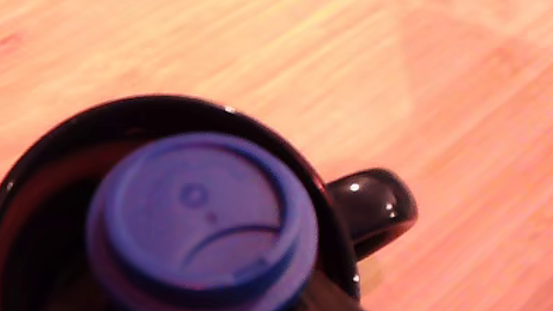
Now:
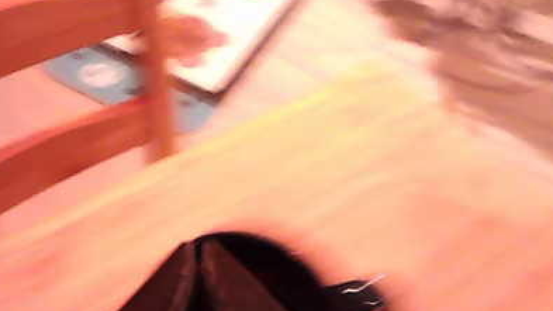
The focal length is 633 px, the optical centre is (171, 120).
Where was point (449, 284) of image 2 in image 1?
[459, 142]
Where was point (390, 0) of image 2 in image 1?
out of view
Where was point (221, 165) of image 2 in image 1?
out of view
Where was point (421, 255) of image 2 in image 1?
[422, 102]
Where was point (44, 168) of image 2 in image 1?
out of view
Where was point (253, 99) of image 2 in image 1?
out of view
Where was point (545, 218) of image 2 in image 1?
out of view
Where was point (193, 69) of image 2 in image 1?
out of view
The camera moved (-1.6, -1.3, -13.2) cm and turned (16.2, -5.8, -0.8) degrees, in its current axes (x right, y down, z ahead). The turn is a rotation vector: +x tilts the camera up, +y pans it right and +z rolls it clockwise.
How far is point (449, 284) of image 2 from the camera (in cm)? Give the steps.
Match in image 1: (459, 142)
Lens distortion: small
Corrected for the turn = (459, 142) rotated by (-16.2, 5.8, 0.8) degrees = (558, 340)
Disparity in x = 558 - 449 = 109 px
Pixels from centre = 558 - 171 = 387 px
Depth = (focal length * move right - pixels from centre * move ahead) / disparity = (633 * (-1.6) - 387 * (-13.2)) / 109 = (-1012.8 - (-5108.4)) / 109 = 4095.6 / 109 = 37.6 cm
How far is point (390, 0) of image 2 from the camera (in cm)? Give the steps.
Match in image 1: out of view, so can't triangulate
Depth: about 178.0 cm
